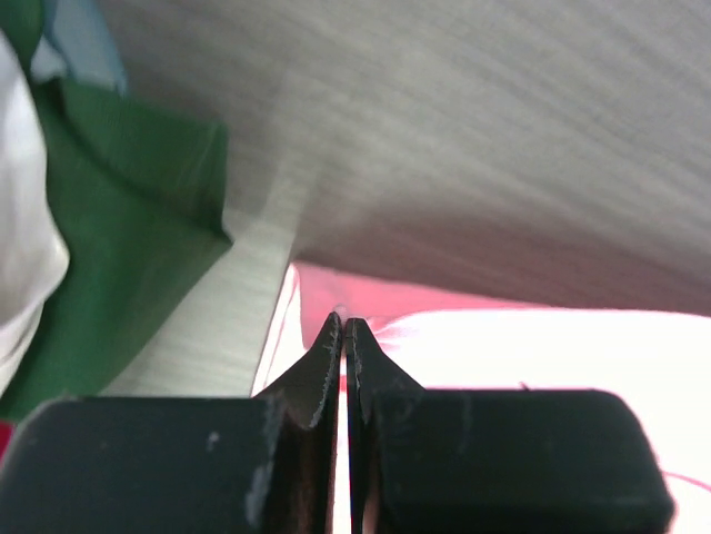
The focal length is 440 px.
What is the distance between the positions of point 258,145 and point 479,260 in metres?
0.131

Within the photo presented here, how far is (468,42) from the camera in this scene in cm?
19.7

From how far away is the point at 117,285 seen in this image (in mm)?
130

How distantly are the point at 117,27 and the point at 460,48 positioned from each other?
145mm

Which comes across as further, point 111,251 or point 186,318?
point 186,318

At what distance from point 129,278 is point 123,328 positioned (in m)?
0.020

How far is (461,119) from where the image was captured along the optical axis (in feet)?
0.687

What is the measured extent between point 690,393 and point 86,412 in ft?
1.258

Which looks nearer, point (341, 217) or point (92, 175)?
point (92, 175)

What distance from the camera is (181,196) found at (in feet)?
0.440

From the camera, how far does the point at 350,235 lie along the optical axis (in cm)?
22.2

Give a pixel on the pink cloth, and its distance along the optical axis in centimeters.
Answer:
[522,345], 26.4 centimeters

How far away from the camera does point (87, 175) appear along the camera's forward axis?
11.5cm

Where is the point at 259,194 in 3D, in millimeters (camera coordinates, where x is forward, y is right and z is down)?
(207, -46, -36)

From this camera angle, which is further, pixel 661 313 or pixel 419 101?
pixel 661 313

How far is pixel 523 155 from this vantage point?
0.727 ft

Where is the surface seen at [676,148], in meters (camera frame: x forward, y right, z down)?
(0.235, 0.174, -0.066)

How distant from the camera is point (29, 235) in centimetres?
11.9
